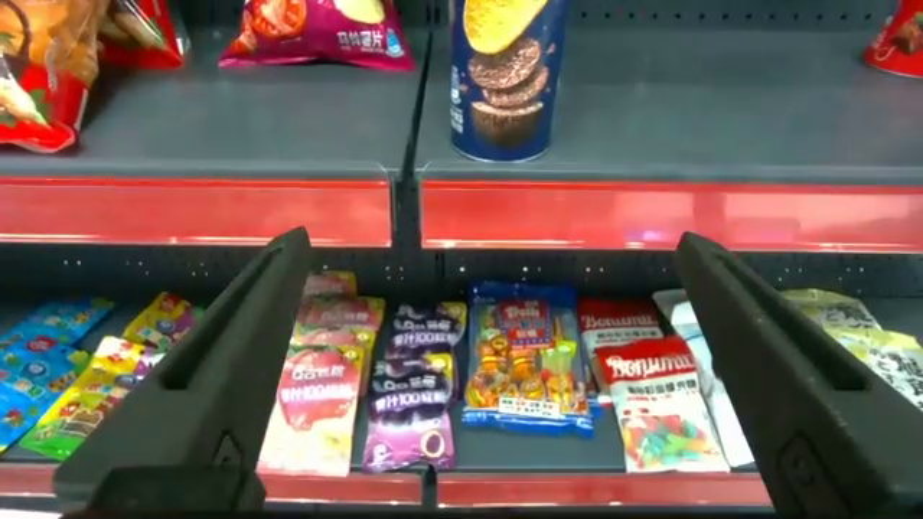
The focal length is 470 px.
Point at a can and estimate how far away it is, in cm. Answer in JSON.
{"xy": [508, 33], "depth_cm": 23.1}
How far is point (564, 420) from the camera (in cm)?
57.4
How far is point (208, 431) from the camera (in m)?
0.074
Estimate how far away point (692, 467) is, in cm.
56.2
